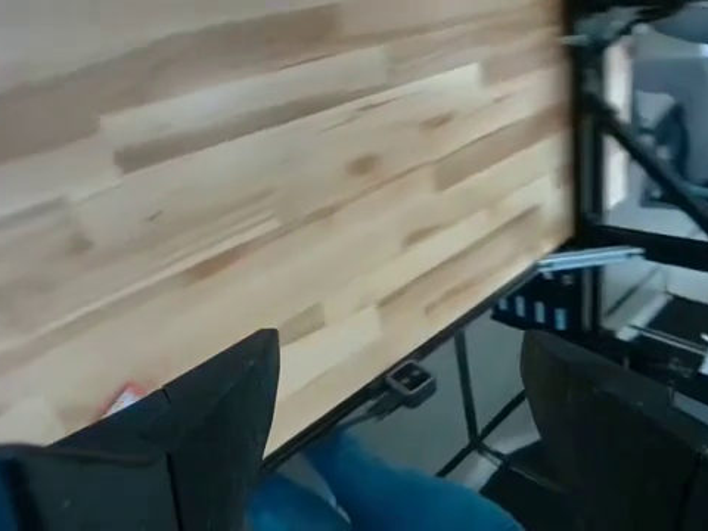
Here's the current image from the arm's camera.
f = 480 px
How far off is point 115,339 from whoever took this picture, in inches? Approximately 15.3 inches.
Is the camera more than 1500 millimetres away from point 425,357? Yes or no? no
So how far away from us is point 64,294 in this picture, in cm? Around 35.9 centimetres.
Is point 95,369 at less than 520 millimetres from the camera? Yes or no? yes
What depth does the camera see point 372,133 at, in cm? About 49.9 centimetres from the camera.
